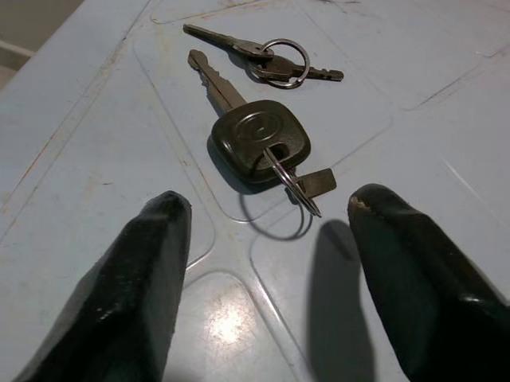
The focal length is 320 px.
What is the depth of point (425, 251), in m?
0.066
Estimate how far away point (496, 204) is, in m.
0.137
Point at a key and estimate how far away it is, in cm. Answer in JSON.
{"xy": [249, 48], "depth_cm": 15.1}
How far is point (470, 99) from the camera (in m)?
0.175
